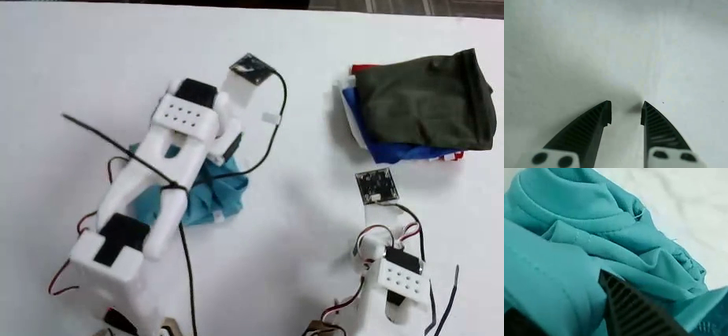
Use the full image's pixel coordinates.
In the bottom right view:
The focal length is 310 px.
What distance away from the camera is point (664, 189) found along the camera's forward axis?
174mm

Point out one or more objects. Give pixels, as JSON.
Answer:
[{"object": "teal shirt", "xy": [592, 240]}]

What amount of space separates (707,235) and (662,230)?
0.086 ft

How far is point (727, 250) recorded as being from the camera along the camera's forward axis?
0.19 meters

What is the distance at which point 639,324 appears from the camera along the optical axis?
0.315ft

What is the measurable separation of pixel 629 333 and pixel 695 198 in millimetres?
107

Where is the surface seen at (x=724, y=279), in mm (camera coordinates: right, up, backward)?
(66, -17, -194)

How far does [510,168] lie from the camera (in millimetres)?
170

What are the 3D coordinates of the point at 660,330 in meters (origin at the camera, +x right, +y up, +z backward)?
(0.013, -0.023, -0.093)

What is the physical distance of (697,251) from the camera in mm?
188

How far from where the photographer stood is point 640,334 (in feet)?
0.30

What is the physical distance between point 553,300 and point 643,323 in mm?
30

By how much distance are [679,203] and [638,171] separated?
0.098ft

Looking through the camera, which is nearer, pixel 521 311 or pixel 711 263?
pixel 521 311

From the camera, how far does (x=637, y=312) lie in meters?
0.10

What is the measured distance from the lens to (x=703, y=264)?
0.19m
